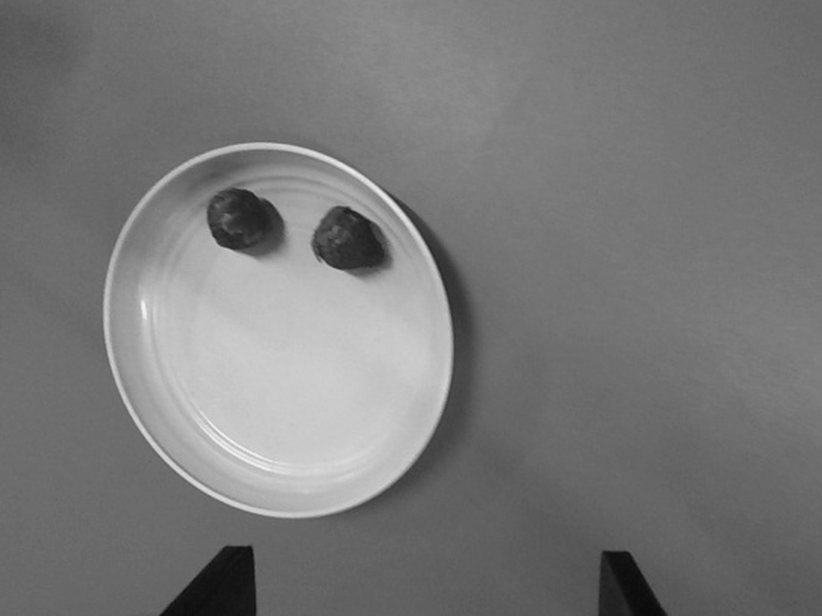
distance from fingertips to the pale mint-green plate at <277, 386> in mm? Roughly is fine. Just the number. 202
